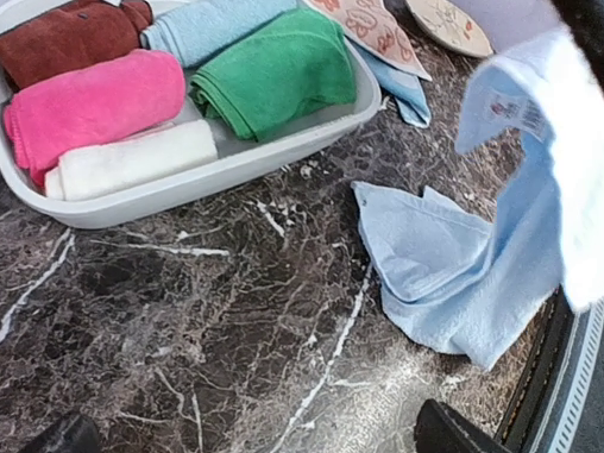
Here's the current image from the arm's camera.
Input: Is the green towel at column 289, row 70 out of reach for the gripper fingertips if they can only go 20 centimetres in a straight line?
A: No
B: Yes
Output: B
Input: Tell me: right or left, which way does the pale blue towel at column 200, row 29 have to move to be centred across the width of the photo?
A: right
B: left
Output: A
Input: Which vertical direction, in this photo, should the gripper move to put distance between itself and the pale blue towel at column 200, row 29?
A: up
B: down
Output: B
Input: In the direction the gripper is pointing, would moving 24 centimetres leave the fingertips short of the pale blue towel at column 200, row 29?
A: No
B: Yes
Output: B
